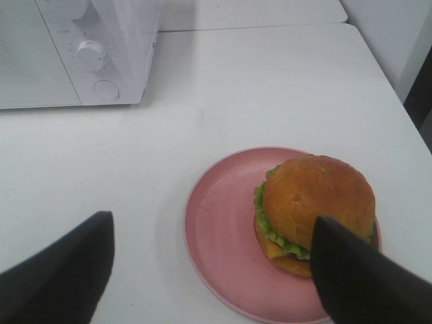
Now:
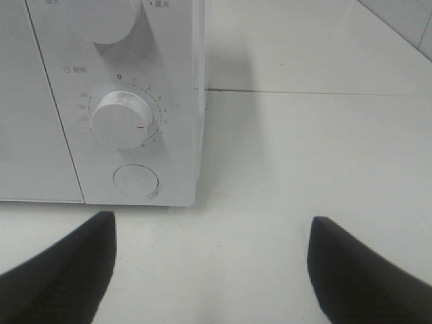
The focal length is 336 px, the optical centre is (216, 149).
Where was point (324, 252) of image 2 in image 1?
on the gripper
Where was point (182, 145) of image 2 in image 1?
[125, 67]
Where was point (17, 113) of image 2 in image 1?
[38, 56]
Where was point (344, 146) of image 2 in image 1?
[244, 64]
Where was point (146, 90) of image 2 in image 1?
[100, 39]
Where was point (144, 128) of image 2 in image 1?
[101, 59]
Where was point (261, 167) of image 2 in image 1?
[187, 80]
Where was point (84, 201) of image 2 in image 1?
[81, 104]
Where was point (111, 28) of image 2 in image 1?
[76, 12]
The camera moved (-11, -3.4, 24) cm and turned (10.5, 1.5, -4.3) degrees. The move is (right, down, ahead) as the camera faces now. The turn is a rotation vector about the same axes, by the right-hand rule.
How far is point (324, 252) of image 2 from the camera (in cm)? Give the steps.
Match in image 1: it moves with the camera, so can't triangulate
Depth: about 10.5 cm
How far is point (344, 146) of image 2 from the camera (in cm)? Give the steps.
Match in image 1: (244, 64)
Lens distortion: small
Without the rotation = (244, 64) rotated by (-10.5, -1.5, 4.3) degrees = (238, 129)
Disparity in x = 238 - 344 = -106 px
Pixels from centre = 238 - 216 = 22 px
Depth = (focal length * move right - pixels from centre * move ahead) / disparity = (336 * (-11) - 22 * 24) / (-106) = (-3696 - 528) / (-106) = -4224 / (-106) = 39.8 cm
